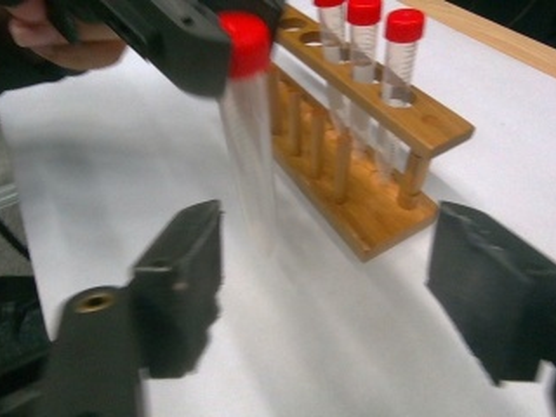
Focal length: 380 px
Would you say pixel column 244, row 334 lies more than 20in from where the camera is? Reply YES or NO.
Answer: NO
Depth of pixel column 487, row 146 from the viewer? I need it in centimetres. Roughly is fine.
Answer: 32cm
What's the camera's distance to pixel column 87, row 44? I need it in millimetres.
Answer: 175mm
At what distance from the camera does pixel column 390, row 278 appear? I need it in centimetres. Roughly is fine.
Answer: 24cm
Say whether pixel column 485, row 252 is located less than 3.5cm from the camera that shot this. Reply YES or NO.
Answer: NO
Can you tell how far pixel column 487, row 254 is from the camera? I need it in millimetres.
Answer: 74mm
